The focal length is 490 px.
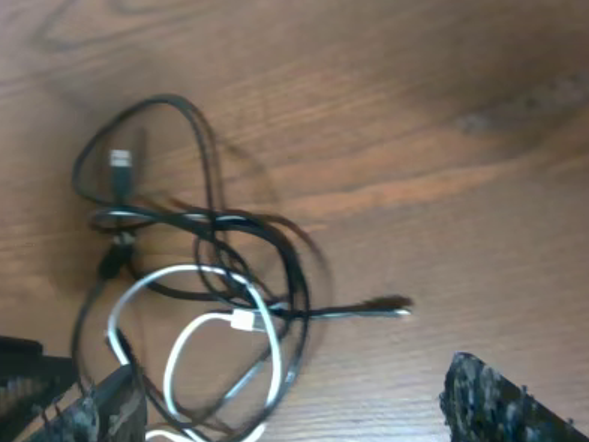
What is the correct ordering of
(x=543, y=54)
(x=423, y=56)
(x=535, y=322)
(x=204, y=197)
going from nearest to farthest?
(x=535, y=322)
(x=543, y=54)
(x=423, y=56)
(x=204, y=197)

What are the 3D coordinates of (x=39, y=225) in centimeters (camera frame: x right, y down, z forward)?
(-22.5, 0.4, 42.3)

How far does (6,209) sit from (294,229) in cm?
28.4

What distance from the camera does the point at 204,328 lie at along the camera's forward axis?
1.152 ft

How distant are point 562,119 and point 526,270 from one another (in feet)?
0.30

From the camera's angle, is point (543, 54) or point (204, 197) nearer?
point (543, 54)

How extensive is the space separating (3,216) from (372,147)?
13.47 inches

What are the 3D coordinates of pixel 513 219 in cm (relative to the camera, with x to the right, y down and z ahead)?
(13.0, -0.1, 29.1)

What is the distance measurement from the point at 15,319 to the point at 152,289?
14.6 centimetres

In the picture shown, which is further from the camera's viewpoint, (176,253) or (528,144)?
(176,253)

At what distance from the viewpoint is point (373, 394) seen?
30.3 cm

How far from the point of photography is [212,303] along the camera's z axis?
1.154ft

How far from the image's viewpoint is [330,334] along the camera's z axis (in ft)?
1.04

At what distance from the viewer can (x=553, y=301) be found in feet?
0.91

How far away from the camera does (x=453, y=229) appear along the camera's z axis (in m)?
0.30

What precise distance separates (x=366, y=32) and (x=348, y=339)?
0.21m

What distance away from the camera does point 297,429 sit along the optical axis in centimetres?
31.6

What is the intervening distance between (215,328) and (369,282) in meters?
0.12

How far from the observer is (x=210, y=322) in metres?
0.35

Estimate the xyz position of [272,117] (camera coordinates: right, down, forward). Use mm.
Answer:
(-16, -75, 358)

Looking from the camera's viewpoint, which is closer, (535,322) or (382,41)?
(535,322)

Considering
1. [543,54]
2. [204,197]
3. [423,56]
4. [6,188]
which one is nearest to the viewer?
[543,54]

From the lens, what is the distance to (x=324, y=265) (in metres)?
0.33
